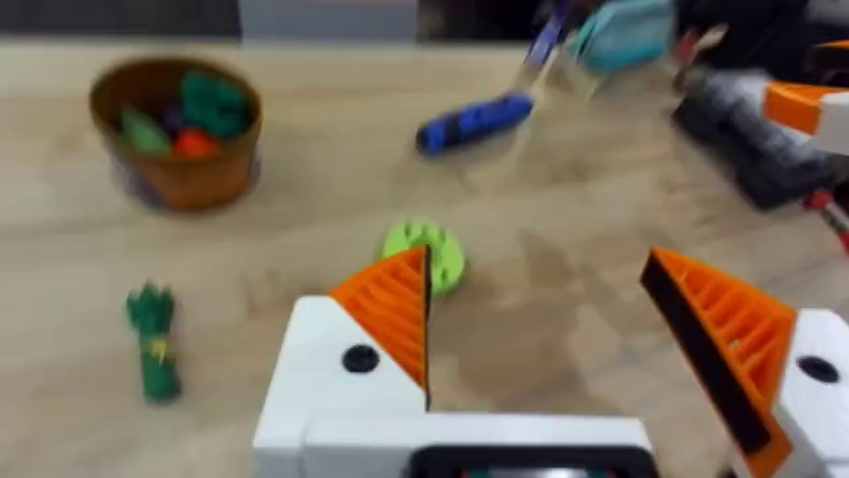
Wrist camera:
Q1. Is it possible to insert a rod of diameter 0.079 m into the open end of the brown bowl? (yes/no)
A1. yes

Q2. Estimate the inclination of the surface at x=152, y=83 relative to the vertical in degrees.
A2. 8°

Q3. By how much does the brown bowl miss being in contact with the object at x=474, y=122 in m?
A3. 0.198 m

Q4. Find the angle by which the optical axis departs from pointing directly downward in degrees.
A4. 40°

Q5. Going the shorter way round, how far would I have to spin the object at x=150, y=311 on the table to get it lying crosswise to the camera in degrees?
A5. 63°

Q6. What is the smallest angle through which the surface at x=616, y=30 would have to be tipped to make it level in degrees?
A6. 66°

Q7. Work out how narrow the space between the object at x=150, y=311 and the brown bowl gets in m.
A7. 0.083 m

